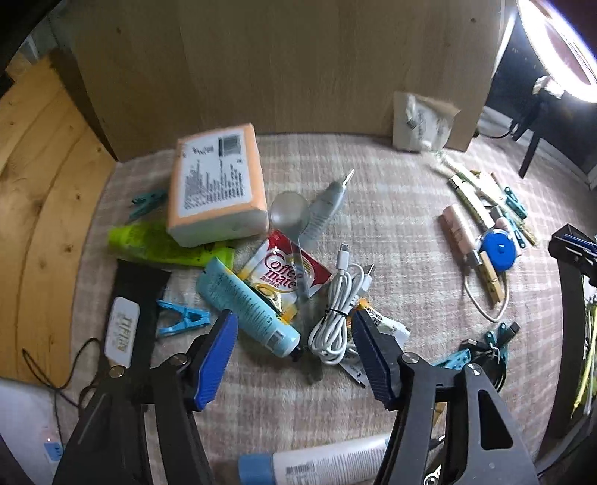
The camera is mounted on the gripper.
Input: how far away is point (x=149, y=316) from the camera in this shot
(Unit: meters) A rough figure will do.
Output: I'd say 0.17 meters.
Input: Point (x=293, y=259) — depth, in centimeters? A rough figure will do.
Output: I'd estimate 20 centimeters.
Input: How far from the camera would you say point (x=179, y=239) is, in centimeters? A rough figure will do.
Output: 18 centimeters from the camera.
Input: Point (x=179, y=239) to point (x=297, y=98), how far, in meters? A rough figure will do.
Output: My estimate is 0.20 meters.
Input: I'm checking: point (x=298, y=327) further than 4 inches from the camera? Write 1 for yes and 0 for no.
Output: 1
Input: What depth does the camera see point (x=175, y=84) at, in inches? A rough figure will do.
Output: Depth: 8 inches.
